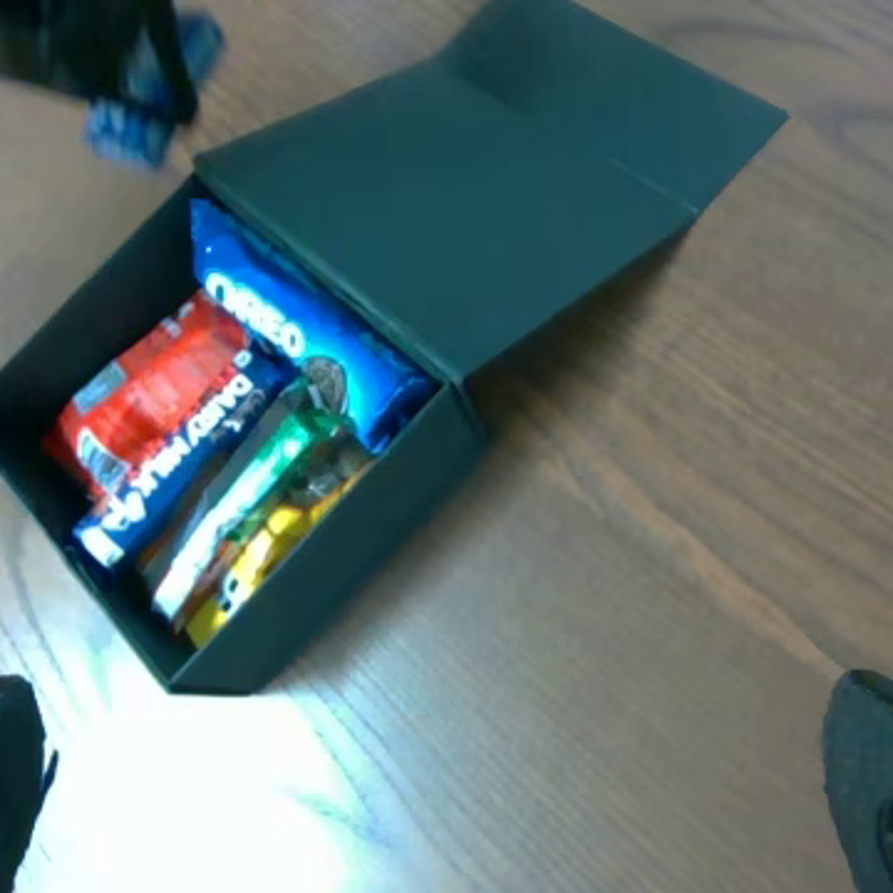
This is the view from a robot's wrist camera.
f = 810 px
1. How far ahead along the tool axis is the blue Oreo pack located at (370, 385) from the TCP? Report lengths in centimeters. Just the number.
26.4
2. Does the extended centerline of the gripper come within 4.7 cm of the box located at (470, 187)?
yes
3. Checking: how far is the box located at (470, 187) from my camera right now? Report lengths in centimeters. Just the number.
42.6
4. side-to-side offset of the blue Oreo pack located at (370, 385) from fingertips
Report lengths in centimeters. Just the number. Use signs: + is right.
-2.4
